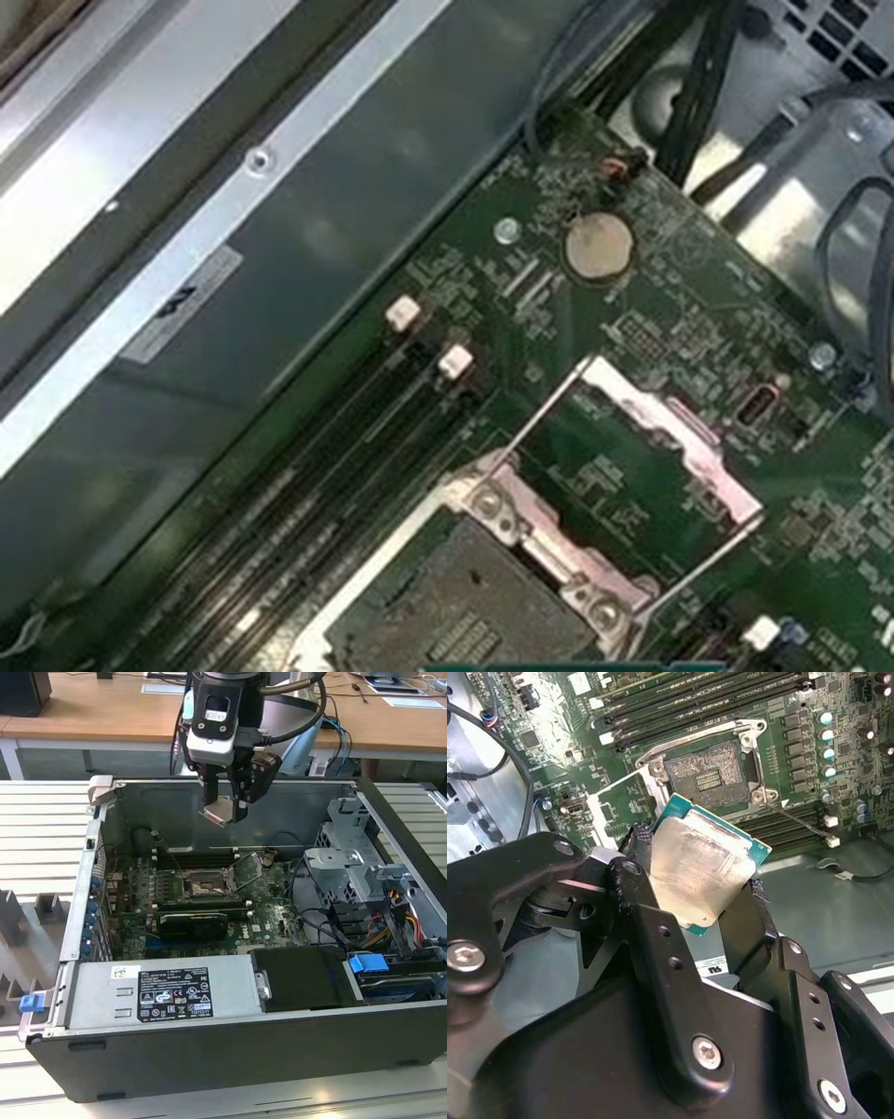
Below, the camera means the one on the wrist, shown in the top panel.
**Question:** Pick the nearer of the surface at column 26, row 159 and the cover at column 641, row 474. Answer in a sentence.
**Answer:** Between the surface at column 26, row 159 and the cover at column 641, row 474, the lens is nearest to the cover at column 641, row 474.

**Question:** Pick the nearer of the surface at column 148, row 195 and the socket at column 465, row 629. Answer in a sentence.
**Answer:** Between the surface at column 148, row 195 and the socket at column 465, row 629, the lens is nearest to the surface at column 148, row 195.

**Question:** Pick the nearer of the surface at column 150, row 133 and the surface at column 873, row 385. Answer in a sentence.
**Answer:** Between the surface at column 150, row 133 and the surface at column 873, row 385, the lens is nearest to the surface at column 873, row 385.

**Question:** How far does the camera sit from the surface at column 638, row 170? Answer in a sentence.
**Answer:** The camera sees the surface at column 638, row 170 at a depth of 32.3 cm.

**Question:** Depth reading at the surface at column 406, row 339? Answer in a sentence.
**Answer:** The estimated depth of the surface at column 406, row 339 from the camera is 32.0 cm.

**Question:** Give the depth of the surface at column 865, row 643 relative to the camera. Answer in a sentence.
**Answer:** The photo places the surface at column 865, row 643 at a depth of 30.9 cm.

